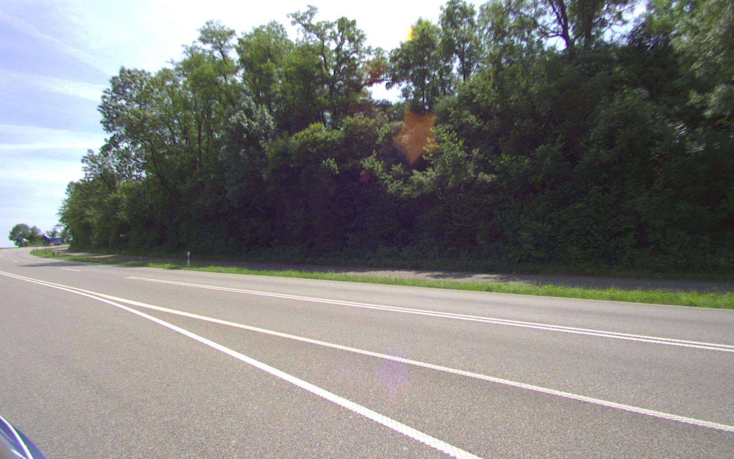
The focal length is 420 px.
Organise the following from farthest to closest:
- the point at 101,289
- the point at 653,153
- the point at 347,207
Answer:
the point at 347,207 > the point at 653,153 > the point at 101,289

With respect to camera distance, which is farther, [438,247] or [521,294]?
[438,247]

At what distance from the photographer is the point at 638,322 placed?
736 cm

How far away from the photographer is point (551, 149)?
17.9 meters

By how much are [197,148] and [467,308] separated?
4422 centimetres

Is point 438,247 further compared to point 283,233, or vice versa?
point 283,233

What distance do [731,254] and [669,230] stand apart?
192cm

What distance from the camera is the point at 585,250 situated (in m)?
18.0

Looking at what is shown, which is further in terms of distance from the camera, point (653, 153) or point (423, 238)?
point (423, 238)

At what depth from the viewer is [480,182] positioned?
21148mm

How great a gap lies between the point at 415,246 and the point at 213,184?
65.4 ft

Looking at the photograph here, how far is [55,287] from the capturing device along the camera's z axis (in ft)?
49.6

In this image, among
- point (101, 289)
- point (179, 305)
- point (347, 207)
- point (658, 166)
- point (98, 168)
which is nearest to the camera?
point (179, 305)

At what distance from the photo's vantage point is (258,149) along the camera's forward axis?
32126 mm

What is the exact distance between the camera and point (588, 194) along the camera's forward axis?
20.5 m

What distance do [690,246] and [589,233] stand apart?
3364 mm

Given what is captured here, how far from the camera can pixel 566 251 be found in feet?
58.8

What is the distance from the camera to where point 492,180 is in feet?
67.8

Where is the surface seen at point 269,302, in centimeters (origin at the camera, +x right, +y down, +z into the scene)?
(-239, 175, 1018)

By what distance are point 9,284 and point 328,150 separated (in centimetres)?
1690

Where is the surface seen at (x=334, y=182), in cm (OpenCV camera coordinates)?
(-207, -287, 2668)

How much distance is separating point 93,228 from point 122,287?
225ft

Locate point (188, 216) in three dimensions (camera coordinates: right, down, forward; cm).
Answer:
(-1824, -131, 4256)
